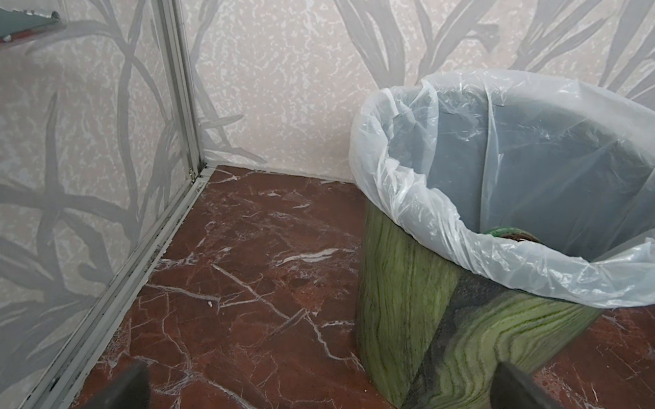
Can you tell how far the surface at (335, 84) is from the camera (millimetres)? Its depth is about 589 mm.
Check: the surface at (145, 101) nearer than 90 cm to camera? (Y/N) Y.
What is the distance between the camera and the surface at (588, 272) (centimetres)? 18.7 cm, roughly.
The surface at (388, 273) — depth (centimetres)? The surface at (388, 273) sits about 28.2 cm away.
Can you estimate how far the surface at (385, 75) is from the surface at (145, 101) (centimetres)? 39.4 cm
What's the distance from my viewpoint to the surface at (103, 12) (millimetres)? Somewhere near 427 mm.
